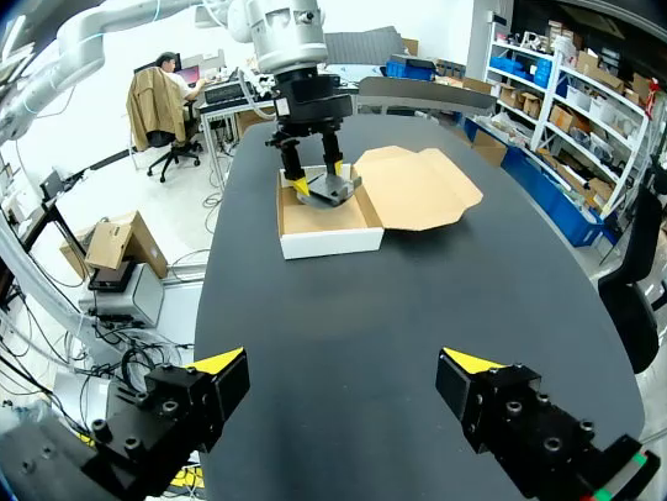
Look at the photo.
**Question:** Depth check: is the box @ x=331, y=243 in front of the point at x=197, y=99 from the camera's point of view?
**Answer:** Yes.

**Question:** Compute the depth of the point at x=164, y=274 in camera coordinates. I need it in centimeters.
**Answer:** I'd say 124.2 centimeters.

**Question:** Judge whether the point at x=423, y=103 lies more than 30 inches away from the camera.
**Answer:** Yes.

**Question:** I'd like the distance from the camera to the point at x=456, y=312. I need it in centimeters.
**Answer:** It's roughly 30.2 centimeters from the lens.

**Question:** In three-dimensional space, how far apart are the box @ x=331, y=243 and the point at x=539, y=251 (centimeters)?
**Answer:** Approximately 40.1 centimeters.

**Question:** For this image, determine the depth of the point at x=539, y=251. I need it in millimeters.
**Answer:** Close to 386 millimeters.

